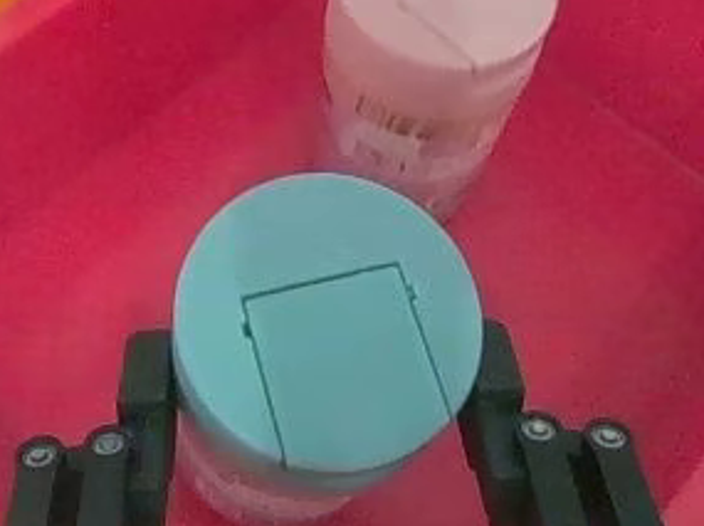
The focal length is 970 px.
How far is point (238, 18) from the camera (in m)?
0.281
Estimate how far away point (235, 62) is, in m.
0.290
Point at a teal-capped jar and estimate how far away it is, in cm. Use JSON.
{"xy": [324, 342], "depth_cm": 14.9}
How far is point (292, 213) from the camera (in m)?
0.157
